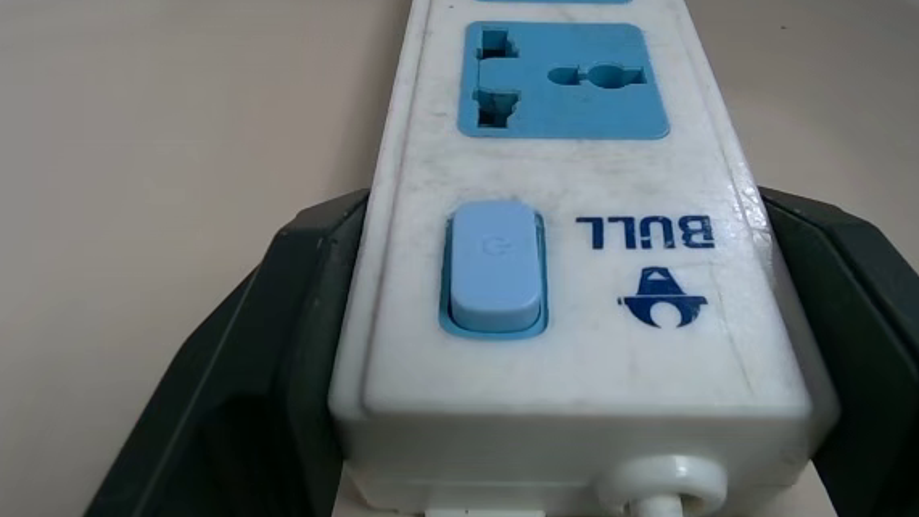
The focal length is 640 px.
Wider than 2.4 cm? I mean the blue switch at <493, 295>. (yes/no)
No
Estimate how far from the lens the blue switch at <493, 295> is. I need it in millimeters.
72 mm or so.
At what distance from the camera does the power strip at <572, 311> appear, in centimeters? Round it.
Looks like 7 cm.
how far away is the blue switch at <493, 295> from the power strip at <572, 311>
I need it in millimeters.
Just about 10 mm.
